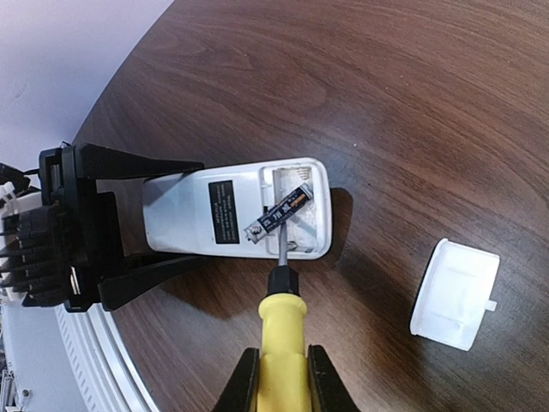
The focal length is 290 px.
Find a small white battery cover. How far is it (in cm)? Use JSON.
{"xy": [452, 302], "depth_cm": 11.8}
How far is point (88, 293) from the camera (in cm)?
14.8
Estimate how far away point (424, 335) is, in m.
0.120
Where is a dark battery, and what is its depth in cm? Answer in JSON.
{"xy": [302, 195], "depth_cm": 14.9}
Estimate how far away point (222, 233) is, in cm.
16.8
